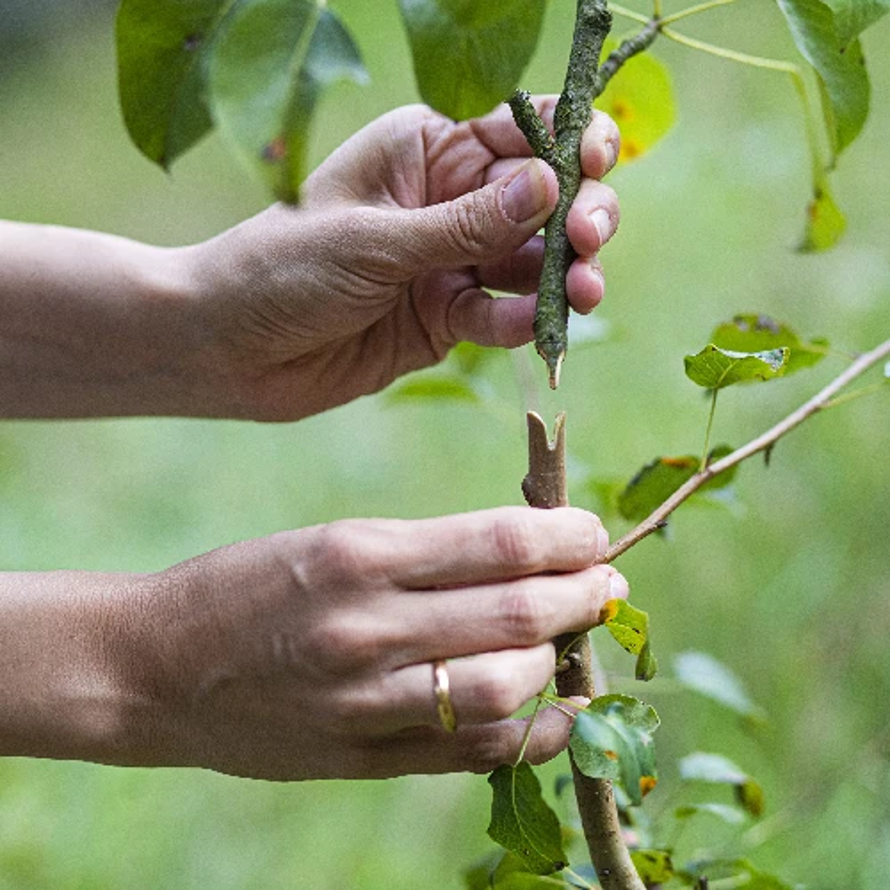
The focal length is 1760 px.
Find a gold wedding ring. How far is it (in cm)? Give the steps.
Position in the image: (444, 696)
Endpoints: (436, 661), (449, 730)
Size in pixels = √((449 − 436)² + (730 − 661)²) = 70 px
Actual size ≈ 1.9 cm
Distance from the camera = focal length × actual size ÷ size in pixels = 1760 × 1.9 ÷ 70 = 47.8 cm
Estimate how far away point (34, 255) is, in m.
0.678
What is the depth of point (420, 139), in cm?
63.9
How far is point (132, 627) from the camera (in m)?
0.528
